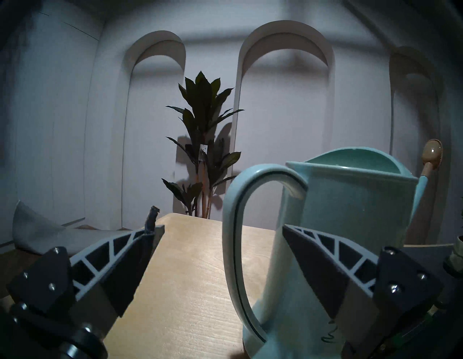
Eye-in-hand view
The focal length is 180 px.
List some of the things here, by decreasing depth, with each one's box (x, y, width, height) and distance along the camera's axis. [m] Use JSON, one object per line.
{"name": "green potted plant", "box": [162, 72, 82, 146], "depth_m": 1.434}
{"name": "light green watering can", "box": [222, 140, 220, 219], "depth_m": 0.096}

